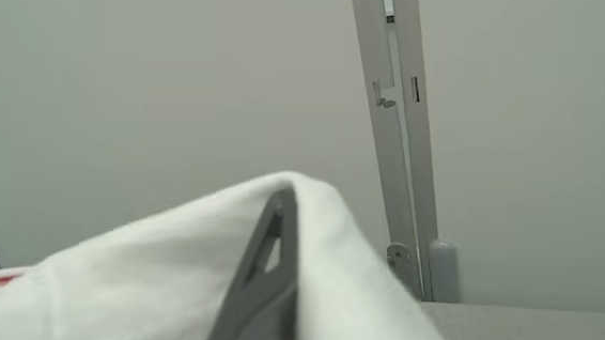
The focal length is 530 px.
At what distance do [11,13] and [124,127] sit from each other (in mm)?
256

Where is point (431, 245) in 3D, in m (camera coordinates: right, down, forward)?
(0.193, 0.113, 0.799)

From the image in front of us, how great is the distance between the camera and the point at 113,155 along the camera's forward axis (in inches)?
35.72

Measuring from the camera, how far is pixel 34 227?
1.073 metres

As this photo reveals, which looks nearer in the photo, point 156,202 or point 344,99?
point 344,99

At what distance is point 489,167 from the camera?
710mm

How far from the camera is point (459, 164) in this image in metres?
0.724

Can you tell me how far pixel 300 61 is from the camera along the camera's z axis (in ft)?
2.342

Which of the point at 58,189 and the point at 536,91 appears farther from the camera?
the point at 58,189

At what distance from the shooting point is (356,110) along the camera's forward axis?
726 millimetres

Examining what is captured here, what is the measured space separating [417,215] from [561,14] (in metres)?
0.332

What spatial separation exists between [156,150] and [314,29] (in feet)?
1.156

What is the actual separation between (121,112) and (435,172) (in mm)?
507

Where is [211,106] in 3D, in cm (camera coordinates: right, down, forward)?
(-13.9, -9.6, 79.3)

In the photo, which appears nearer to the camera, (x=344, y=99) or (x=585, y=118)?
(x=585, y=118)

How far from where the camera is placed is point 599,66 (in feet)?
1.987

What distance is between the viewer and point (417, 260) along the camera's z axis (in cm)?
82.6
